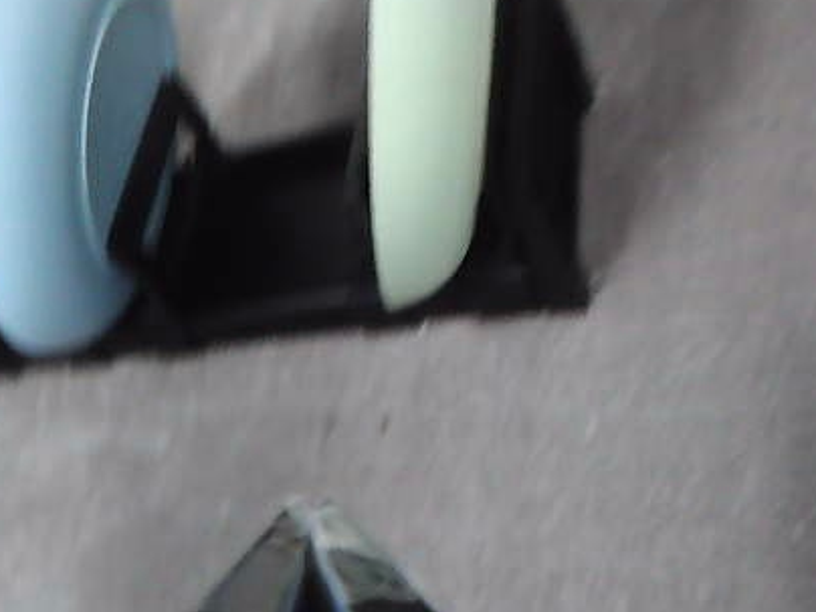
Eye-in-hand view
Operator: Along the approach vector, what's the offset from the TCP to the pale green plate seen at column 433, row 73?
(A) 12.5 cm
(B) 47.1 cm
(C) 30.3 cm
(D) 19.5 cm
Robot: A
Operator: Does the pale green plate seen at column 433, row 73 lie on the left-hand or right-hand side of the gripper?
(A) right
(B) left
Robot: A
